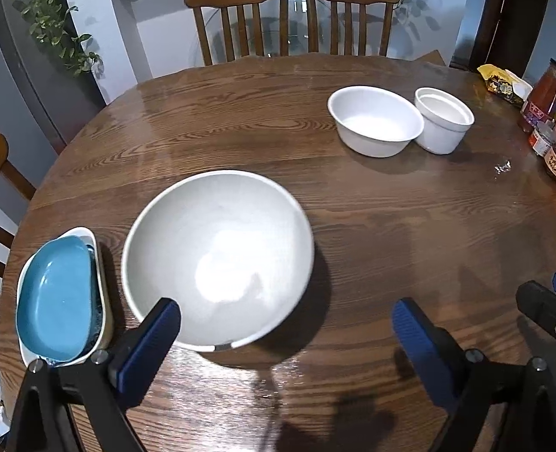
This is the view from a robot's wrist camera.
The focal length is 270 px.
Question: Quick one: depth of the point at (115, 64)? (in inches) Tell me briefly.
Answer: The camera is 35 inches from the point at (115, 64).

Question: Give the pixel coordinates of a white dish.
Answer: (102, 289)

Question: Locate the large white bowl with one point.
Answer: (218, 259)

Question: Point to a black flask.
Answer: I don't see any black flask in this image.

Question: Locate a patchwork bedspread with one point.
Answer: I can't answer that: there isn't a patchwork bedspread in the photo.

